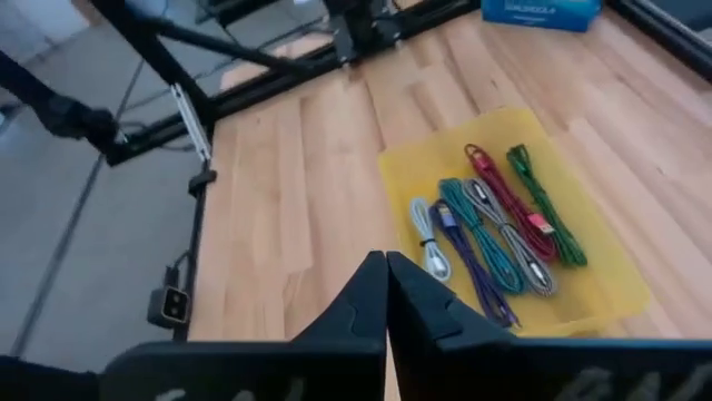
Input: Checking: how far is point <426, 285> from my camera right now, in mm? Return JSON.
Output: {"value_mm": 80}
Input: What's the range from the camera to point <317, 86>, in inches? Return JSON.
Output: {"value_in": 27.9}
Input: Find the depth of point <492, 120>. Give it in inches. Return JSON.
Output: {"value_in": 19.7}
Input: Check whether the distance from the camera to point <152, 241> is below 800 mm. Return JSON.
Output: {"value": false}
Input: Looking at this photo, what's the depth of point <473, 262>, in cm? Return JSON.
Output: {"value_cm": 39.7}
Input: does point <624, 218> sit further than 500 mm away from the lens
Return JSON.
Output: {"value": false}
